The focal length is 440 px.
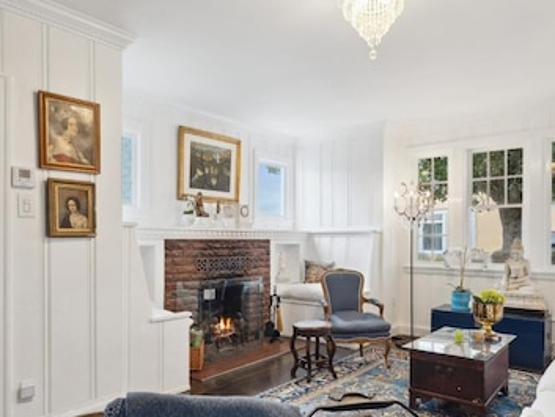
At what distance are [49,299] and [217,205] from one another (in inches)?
106

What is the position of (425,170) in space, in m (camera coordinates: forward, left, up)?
(5.66, -1.86, 0.46)

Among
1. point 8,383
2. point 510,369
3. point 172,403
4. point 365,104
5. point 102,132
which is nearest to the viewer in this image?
point 172,403

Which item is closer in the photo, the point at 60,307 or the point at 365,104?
the point at 60,307

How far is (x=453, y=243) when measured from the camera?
5.29 m

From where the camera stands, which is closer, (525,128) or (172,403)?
(172,403)

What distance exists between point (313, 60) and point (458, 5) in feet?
3.94

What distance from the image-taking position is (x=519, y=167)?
499 centimetres

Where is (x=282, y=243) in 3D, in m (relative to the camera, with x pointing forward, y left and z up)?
(5.95, -0.06, -0.48)

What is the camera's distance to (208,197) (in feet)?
16.7

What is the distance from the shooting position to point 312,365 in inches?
161

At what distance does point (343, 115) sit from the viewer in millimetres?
5346

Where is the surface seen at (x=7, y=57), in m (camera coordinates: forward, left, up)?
(2.62, 1.59, 0.88)

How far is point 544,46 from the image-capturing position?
11.3 feet

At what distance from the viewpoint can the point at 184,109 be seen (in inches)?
193

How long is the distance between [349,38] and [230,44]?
880 millimetres

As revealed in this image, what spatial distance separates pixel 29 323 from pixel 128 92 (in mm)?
2563

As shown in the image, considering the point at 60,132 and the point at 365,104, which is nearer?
the point at 60,132

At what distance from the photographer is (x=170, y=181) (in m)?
4.74

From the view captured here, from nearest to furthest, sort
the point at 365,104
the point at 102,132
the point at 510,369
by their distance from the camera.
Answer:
the point at 102,132
the point at 510,369
the point at 365,104

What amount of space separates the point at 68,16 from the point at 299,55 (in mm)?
1676

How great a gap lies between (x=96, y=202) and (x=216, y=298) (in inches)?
87.1

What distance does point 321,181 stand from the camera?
20.3 feet
